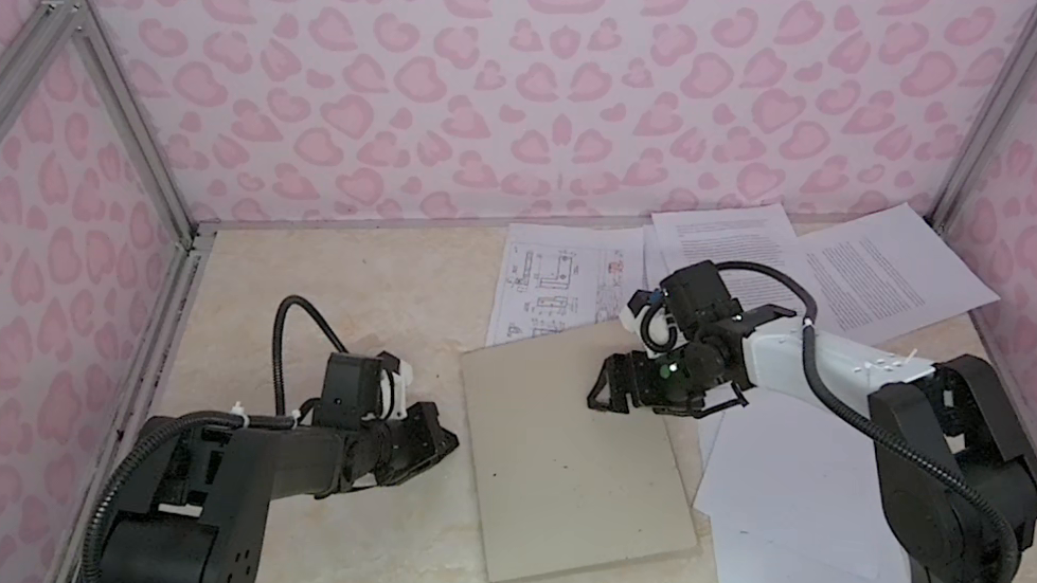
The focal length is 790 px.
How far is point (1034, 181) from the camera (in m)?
1.06
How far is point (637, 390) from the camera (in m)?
0.88
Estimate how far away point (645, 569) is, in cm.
88.4
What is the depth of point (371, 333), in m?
1.11
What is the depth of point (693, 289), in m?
0.82
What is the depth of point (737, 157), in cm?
118.1
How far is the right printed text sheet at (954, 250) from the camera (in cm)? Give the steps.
True size ≈ 20.3 cm
Endpoints: (907, 202), (1000, 298)
Size in the image = √((1000 - 907)² + (298 - 202)²) = 134 px
Distance from the camera = focal length × true size / size in the image = 790 × 20.3 / 134 = 119.7 cm
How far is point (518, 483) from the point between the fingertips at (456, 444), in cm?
10.3
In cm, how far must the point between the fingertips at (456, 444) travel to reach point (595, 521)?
19.7
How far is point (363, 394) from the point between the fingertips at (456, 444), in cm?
20.1
